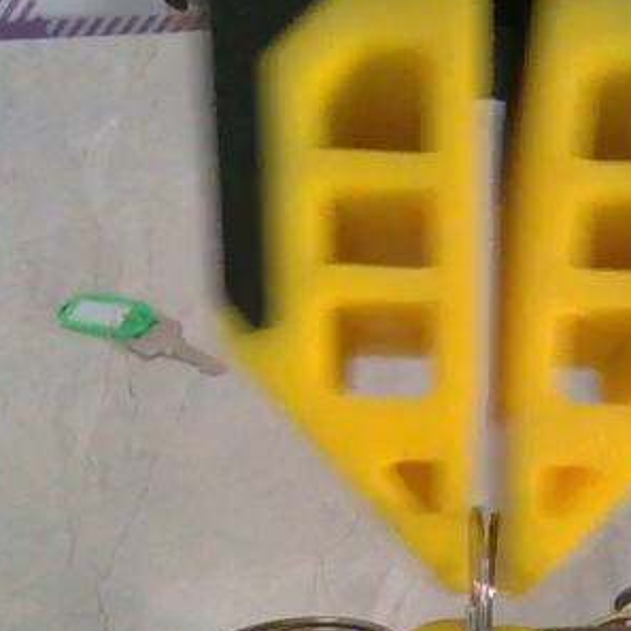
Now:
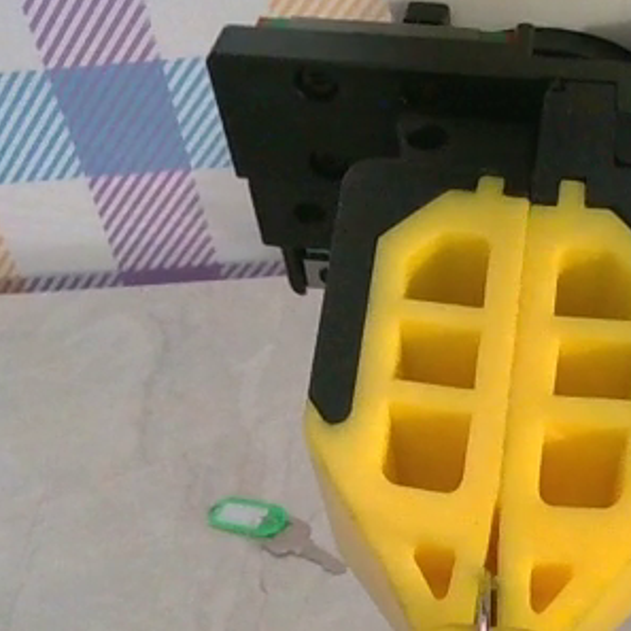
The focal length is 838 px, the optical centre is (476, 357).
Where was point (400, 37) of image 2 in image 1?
moved
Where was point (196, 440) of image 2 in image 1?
[35, 229]
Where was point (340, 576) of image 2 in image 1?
[221, 378]
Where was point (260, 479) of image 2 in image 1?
[118, 272]
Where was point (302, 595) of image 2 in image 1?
[177, 400]
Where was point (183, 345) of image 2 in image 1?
[7, 116]
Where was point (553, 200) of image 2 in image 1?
moved
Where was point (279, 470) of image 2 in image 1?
[138, 262]
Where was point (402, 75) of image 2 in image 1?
moved
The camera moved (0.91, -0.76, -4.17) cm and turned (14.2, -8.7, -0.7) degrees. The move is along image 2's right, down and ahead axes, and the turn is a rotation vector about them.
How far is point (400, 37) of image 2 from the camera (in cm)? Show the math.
Same point in image 1: it moved, so can't triangulate
Depth ~ 12.3 cm
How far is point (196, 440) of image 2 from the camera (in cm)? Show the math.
Same point in image 1: (35, 229)
Lens distortion: small
Corrected for the turn = (35, 229) rotated by (-14.2, 8.7, 0.7) degrees = (190, 436)
Parallax in x = 190 - 196 = -6 px, too small to triangulate
Depth ~ 51.7 cm
